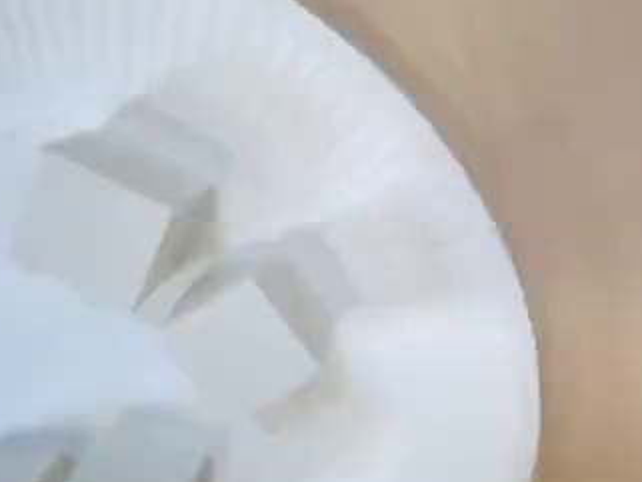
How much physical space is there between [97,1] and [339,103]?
0.141ft

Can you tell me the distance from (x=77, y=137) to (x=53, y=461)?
77mm

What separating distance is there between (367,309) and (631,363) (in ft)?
0.180

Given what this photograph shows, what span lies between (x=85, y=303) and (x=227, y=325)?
1.51 inches

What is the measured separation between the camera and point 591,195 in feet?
0.415

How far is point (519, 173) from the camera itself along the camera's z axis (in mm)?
127

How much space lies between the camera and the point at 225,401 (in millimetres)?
135

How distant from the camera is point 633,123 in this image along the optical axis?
122 mm

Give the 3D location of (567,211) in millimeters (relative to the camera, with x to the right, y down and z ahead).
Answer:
(46, -6, 128)

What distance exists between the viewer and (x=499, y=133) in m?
0.125

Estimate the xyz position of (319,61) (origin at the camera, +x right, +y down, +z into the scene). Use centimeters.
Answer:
(0.0, -2.9, 12.0)

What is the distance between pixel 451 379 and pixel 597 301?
0.106 feet

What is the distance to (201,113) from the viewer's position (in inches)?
5.07

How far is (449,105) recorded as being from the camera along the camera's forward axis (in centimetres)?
12.5

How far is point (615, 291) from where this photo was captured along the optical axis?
13.1cm

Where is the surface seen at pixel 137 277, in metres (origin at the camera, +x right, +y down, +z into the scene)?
(-0.030, 0.006, 0.116)

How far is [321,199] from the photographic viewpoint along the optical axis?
0.423 ft
